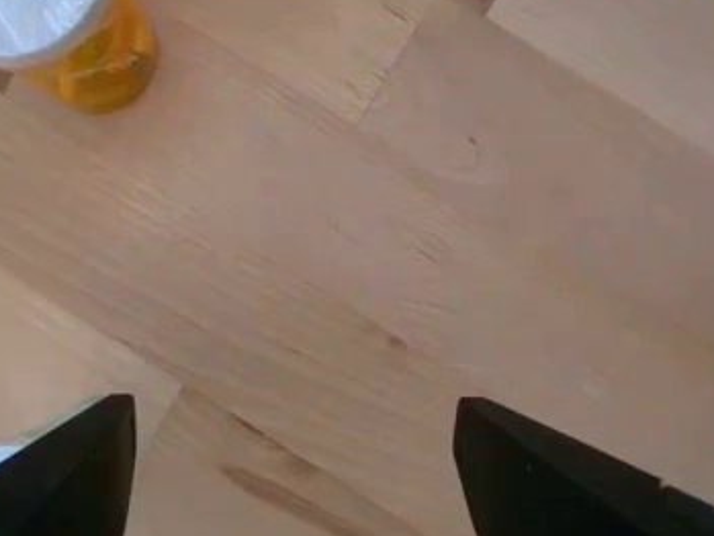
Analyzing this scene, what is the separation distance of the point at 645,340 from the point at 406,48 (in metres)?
0.113

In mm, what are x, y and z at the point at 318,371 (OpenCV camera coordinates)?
(-13, 32, 205)

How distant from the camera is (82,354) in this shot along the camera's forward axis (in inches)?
7.78

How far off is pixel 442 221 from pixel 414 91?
0.040 meters

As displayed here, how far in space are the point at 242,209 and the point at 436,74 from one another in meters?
0.071

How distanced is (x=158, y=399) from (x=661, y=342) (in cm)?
15.3

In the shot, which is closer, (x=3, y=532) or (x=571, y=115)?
(x=3, y=532)

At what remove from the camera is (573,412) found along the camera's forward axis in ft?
0.695

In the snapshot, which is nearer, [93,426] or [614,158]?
[93,426]

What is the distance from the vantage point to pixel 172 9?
0.662 ft

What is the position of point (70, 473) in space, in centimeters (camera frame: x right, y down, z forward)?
(-3.3, 2.3, 7.0)

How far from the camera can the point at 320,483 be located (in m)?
0.204

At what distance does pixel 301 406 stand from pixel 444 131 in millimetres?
94

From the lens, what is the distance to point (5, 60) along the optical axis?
0.441 ft

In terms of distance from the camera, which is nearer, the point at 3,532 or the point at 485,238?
the point at 3,532

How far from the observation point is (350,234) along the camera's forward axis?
206 mm

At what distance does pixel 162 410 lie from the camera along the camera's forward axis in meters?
0.200

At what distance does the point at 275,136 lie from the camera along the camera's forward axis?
0.670ft

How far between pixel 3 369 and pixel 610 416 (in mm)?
189

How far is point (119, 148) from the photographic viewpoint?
0.199 meters

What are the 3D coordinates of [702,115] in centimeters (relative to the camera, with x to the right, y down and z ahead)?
(9.9, -4.4, 21.6)

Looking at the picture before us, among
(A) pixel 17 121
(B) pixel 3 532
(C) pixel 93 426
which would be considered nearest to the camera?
(B) pixel 3 532

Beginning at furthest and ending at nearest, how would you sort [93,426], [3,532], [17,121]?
[17,121] → [93,426] → [3,532]
